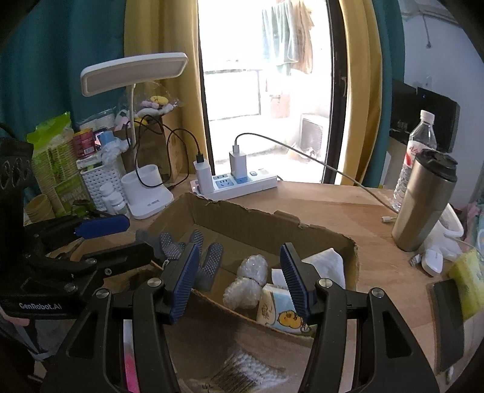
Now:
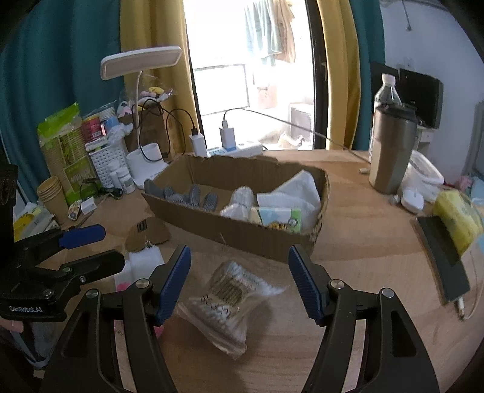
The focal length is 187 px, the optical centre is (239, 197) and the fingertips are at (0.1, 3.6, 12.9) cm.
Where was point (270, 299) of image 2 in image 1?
[274, 389]
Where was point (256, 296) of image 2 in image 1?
[260, 389]
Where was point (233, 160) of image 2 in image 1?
[244, 211]
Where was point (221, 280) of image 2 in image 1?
[224, 370]
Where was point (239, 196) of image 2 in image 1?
[250, 269]
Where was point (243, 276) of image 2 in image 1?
[248, 369]
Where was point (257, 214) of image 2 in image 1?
[270, 298]
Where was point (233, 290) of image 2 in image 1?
[238, 384]
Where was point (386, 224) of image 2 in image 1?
[404, 291]
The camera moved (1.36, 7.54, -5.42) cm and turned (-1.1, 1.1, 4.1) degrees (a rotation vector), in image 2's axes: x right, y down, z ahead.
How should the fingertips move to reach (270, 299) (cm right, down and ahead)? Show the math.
In image 1: (274, 389)
Lens distortion: too large to triangulate
Depth by eye ≈ 17.7 cm
Right of the camera ≈ 3.4 cm
Down from the camera ≈ 10.9 cm
Offset = (right, down, depth) − fingertips = (3.4, 10.9, 17.7) − (0.1, 3.6, 12.9) = (3.3, 7.3, 4.8) cm
Would closing now pinch that exact spot? no
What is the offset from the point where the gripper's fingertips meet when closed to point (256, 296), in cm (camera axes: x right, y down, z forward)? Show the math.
In image 1: (260, 389)
Lens distortion: too large to triangulate
Depth by eye ≈ 15.5 cm
Right of the camera ≈ 1.6 cm
Down from the camera ≈ 9.1 cm
Offset = (right, down, depth) − fingertips = (1.6, 9.1, 15.5) − (0.1, 3.6, 12.9) = (1.5, 5.5, 2.6) cm
Would closing now pinch that exact spot? no
